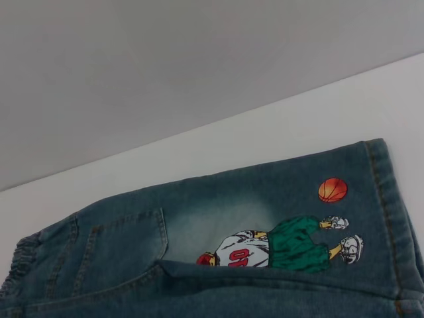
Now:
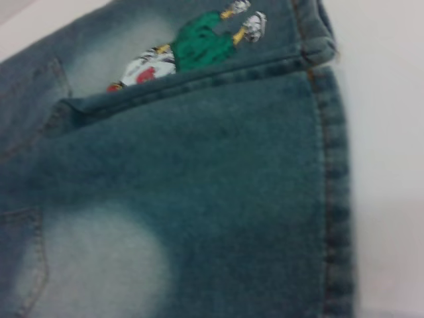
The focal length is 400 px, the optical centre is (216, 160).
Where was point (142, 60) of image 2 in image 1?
[239, 239]
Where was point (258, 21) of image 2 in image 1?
[355, 245]
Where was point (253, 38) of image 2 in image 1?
[348, 260]
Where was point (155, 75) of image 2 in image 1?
[248, 258]
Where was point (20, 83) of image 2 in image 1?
[125, 220]
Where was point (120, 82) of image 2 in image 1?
[214, 253]
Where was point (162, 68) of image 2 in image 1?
[256, 254]
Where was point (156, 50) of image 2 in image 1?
[253, 233]
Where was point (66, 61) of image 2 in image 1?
[170, 214]
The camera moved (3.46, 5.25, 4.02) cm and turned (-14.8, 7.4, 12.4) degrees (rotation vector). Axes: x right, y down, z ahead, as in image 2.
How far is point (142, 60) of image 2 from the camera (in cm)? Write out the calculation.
In image 1: (239, 239)
Lens distortion: small
With the camera's turn undone = (239, 239) rotated by (14.8, -7.4, -12.4) degrees = (192, 134)
Shift in y = 134 - 60 = 74 px
Pixels from centre = 134 - 160 = -26 px
Depth = (focal length * move down - pixels from centre * move ahead) / shift = (400 * 5.25 - (-26) * 4.02) / 74 = (2100 - (-104.52)) / 74 = 2204.52 / 74 = 29.8 cm
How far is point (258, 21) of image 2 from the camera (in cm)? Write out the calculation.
In image 1: (355, 245)
Lens distortion: small
With the camera's turn undone = (355, 245) rotated by (14.8, -7.4, -12.4) degrees = (301, 115)
Shift in y = 115 - 21 = 94 px
Pixels from centre = 115 - 160 = -45 px
Depth = (focal length * move down - pixels from centre * move ahead) / shift = (400 * 5.25 - (-45) * 4.02) / 94 = (2100 - (-180.9)) / 94 = 2280.9 / 94 = 24.3 cm
